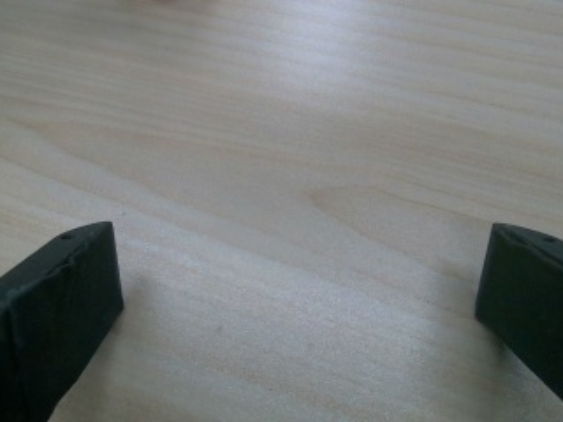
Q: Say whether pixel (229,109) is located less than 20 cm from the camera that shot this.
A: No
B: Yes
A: B
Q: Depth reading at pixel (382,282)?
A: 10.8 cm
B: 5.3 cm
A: A
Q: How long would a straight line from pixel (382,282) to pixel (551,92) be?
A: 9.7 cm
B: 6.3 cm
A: A
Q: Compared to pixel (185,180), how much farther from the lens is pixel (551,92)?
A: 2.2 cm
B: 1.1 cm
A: A
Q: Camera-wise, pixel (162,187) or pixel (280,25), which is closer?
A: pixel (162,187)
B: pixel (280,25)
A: A
